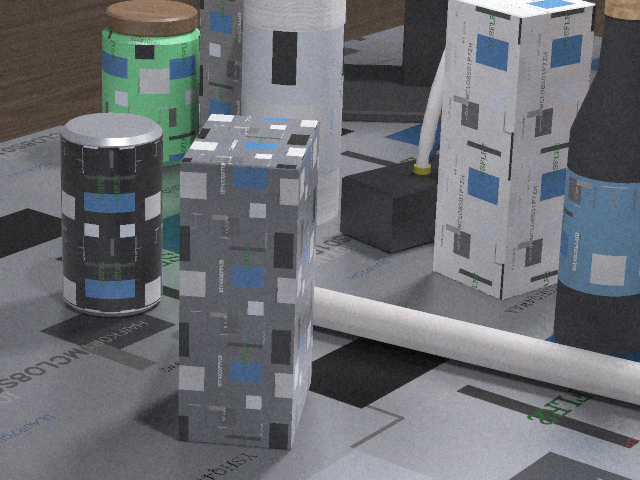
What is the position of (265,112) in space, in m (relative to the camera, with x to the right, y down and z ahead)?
(-0.040, -0.094, 1.339)

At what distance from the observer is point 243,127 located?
102.8cm

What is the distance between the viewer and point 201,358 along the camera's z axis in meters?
1.00

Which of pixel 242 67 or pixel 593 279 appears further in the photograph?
pixel 242 67

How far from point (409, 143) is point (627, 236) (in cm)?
46.8

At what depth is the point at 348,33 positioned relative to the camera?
5.26 metres

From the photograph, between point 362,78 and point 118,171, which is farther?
point 362,78

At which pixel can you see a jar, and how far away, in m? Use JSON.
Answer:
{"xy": [154, 68], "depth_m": 1.458}

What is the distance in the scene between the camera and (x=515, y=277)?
1.24 m

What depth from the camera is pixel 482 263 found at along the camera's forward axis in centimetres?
124.6

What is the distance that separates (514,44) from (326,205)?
0.813 ft

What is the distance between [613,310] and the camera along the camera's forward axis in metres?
1.15

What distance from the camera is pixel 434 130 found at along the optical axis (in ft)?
4.40

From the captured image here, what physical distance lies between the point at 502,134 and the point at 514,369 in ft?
0.58

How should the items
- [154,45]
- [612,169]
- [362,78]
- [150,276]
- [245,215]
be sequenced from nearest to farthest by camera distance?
[245,215], [612,169], [150,276], [154,45], [362,78]

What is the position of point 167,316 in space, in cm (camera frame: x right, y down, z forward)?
(-10.0, 5.0, 119.4)

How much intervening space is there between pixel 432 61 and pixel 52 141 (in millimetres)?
380

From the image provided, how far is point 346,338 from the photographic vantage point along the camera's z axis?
1169 mm
